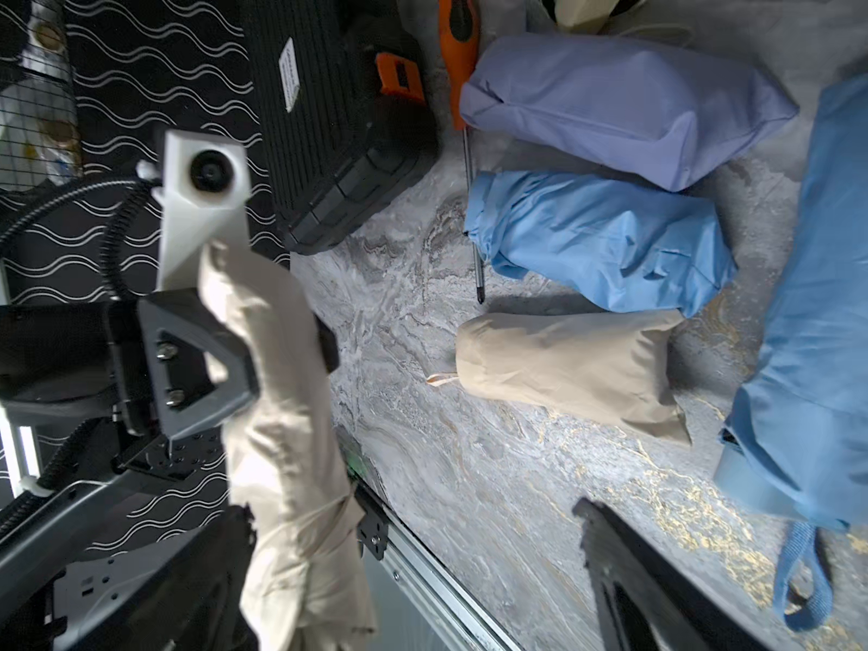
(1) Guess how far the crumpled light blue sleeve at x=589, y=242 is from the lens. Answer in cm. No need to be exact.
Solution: 22 cm
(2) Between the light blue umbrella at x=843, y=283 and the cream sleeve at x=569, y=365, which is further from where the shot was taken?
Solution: the cream sleeve
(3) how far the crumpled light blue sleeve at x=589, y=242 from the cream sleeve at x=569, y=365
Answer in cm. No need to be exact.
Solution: 7 cm
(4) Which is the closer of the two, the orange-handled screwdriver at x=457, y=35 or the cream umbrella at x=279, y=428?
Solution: the cream umbrella
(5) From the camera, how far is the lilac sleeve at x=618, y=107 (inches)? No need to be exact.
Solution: 8 in
